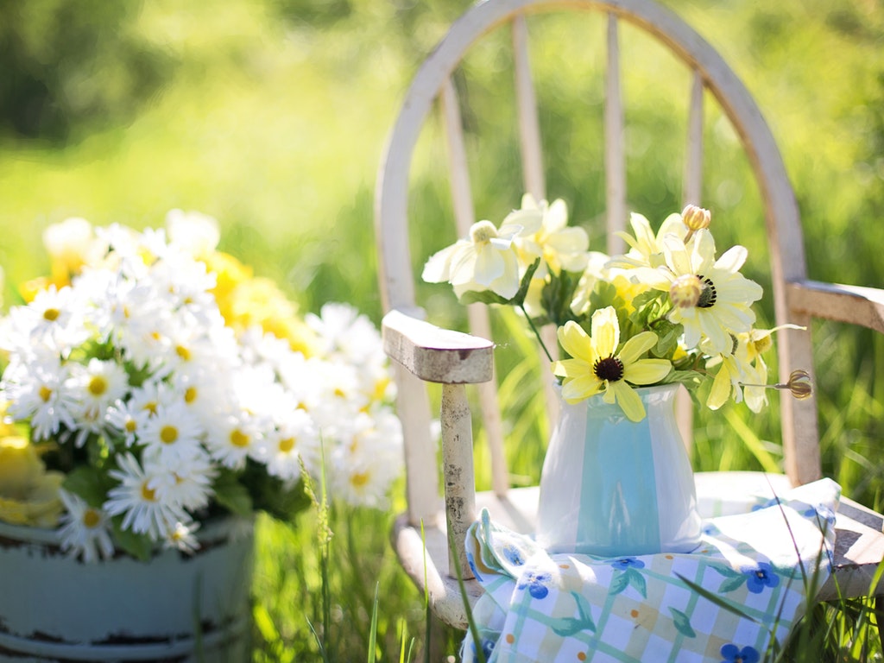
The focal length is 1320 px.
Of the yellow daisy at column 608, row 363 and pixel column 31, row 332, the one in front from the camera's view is the yellow daisy at column 608, row 363.
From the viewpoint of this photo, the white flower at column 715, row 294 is 926 millimetres away.
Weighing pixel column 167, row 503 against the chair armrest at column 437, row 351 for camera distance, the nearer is the chair armrest at column 437, row 351.
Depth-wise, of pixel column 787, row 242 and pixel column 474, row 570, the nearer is pixel column 474, row 570.
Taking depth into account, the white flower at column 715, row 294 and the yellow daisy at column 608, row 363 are 90 millimetres apart.
